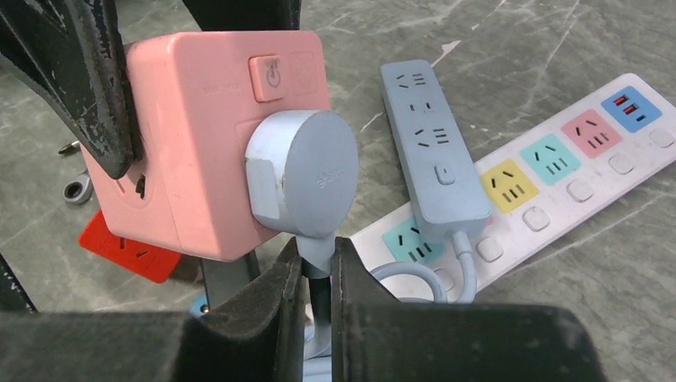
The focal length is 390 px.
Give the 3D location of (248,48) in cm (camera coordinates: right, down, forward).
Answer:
(-2.4, -3.8, 10.5)

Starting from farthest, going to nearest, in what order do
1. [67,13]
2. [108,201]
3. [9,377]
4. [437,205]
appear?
1. [437,205]
2. [108,201]
3. [67,13]
4. [9,377]

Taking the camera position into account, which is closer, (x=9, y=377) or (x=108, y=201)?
(x=9, y=377)

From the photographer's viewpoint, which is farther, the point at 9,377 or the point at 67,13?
the point at 67,13

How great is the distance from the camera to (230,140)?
0.339ft

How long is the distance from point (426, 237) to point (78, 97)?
0.676 feet

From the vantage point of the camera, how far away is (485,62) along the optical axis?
1.221ft

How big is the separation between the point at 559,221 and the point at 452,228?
0.300 feet

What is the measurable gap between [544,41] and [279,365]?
1.342 feet

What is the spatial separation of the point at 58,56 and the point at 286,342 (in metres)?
0.092

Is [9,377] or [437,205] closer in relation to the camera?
[9,377]

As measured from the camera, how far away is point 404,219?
0.284 m

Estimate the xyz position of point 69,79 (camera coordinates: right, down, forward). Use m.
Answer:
(-0.069, -0.028, 0.100)

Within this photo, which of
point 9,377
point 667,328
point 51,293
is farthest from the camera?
point 51,293

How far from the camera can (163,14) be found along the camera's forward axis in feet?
1.386

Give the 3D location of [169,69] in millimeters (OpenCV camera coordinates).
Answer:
(-38, -28, 89)

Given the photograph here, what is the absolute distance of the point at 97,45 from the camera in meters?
0.090

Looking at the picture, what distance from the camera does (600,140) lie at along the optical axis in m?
0.299

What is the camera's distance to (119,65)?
0.096 m

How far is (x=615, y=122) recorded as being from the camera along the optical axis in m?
0.305

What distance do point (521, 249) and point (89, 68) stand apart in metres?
0.266

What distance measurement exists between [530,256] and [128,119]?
0.949ft

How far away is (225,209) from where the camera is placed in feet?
0.345
